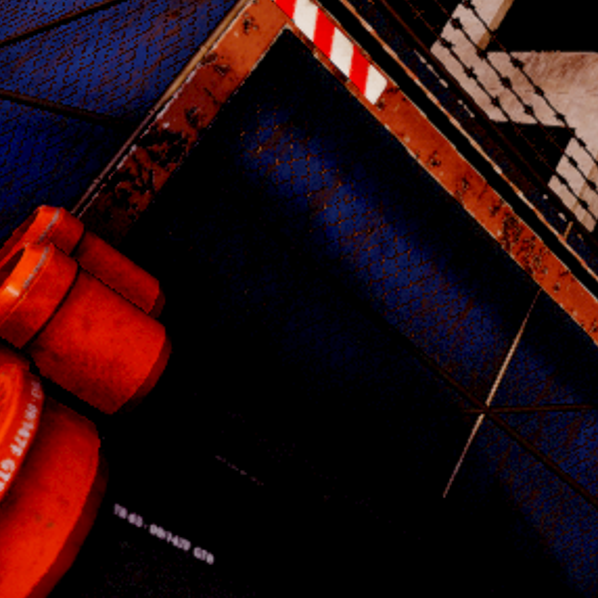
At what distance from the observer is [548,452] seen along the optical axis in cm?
358

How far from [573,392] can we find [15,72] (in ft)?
10.9

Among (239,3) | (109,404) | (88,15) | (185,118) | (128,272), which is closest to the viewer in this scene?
(109,404)

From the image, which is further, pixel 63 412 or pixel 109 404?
pixel 109 404

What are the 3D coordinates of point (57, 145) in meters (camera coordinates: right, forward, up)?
(-0.98, 2.69, 0.64)

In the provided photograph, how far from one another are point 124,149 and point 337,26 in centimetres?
89

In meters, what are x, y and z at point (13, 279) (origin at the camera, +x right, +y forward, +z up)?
(-0.60, 1.43, 0.05)

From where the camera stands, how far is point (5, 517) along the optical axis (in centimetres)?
74

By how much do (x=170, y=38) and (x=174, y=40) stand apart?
4cm

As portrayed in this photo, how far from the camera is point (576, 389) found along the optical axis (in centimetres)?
366

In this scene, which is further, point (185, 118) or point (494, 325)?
point (494, 325)

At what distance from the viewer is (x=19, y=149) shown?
9.18ft

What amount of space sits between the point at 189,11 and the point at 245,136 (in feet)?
2.31

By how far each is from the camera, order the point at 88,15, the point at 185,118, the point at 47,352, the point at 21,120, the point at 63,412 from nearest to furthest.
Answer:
1. the point at 63,412
2. the point at 47,352
3. the point at 185,118
4. the point at 21,120
5. the point at 88,15

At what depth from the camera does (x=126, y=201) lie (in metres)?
2.01

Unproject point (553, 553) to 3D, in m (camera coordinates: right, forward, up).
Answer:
(1.33, 3.69, -1.28)

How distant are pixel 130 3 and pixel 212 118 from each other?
132 centimetres

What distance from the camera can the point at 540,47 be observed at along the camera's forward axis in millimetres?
15853

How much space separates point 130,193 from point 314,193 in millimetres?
920

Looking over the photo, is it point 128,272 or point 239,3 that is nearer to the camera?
point 128,272

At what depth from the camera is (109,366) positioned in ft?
5.05

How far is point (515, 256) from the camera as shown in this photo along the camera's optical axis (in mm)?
2880

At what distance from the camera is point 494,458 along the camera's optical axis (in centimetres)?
338
